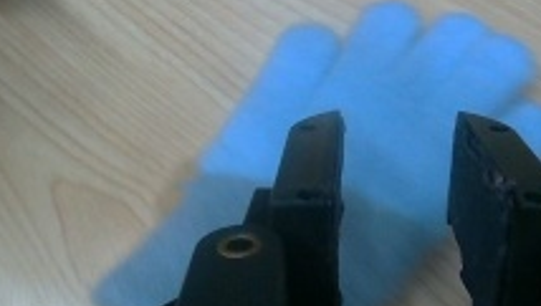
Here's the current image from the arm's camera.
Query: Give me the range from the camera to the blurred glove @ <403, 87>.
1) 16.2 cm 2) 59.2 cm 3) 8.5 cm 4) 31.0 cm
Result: 1
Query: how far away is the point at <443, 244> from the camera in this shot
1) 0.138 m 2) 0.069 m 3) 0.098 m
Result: 1
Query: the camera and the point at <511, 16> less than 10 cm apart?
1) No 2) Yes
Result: 1
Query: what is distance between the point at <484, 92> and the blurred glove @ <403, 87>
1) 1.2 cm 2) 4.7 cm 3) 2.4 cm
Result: 3
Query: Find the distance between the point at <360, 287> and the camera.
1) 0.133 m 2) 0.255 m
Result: 1
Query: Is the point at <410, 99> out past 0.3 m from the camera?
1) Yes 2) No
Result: 2
